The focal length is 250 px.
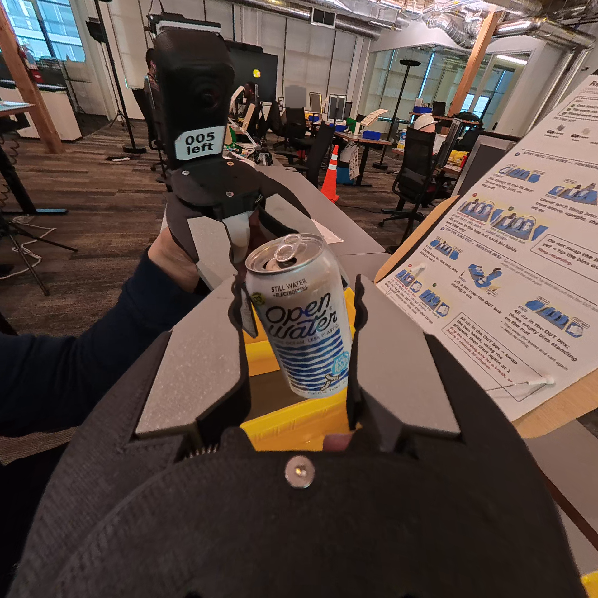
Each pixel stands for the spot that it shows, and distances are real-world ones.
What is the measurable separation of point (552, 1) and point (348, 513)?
7.594 m

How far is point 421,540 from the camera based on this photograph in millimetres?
41

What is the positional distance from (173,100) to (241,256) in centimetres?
11.9

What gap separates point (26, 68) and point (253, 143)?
369.3 cm

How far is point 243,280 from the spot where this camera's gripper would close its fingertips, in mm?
111

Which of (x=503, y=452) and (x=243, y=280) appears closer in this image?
(x=503, y=452)

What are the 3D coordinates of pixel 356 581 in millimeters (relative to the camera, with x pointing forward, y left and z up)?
(38, -9, -42)

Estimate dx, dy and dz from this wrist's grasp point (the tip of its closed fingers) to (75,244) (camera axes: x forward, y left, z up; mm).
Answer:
(1919, 1845, 432)

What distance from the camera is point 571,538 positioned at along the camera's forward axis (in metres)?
0.324

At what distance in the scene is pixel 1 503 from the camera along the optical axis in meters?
0.373

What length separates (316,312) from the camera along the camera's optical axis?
0.155 metres

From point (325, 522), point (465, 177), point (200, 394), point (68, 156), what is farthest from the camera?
point (68, 156)

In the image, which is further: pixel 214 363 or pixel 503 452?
pixel 214 363

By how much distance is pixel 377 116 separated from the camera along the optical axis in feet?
14.004

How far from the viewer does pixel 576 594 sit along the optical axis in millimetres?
39

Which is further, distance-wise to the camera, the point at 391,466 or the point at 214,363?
the point at 214,363

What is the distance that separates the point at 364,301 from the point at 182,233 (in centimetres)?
14.3

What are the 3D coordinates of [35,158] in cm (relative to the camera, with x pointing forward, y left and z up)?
(365.4, 383.0, 204.3)

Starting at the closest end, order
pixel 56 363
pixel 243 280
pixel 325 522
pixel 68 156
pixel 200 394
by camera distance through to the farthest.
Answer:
1. pixel 325 522
2. pixel 200 394
3. pixel 243 280
4. pixel 56 363
5. pixel 68 156

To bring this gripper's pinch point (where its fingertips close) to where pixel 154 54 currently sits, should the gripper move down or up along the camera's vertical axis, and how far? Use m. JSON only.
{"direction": "up", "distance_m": 0.126}

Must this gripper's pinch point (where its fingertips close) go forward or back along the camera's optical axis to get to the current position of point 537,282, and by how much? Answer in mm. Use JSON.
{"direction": "forward", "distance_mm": 173}

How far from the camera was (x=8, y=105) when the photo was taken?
74.22 inches

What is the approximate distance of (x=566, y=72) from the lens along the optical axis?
4.943m

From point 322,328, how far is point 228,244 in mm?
91

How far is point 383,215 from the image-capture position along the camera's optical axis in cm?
350.4

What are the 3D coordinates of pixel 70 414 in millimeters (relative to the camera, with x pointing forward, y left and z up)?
(305, 278, -140)

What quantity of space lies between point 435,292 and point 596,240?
184 mm
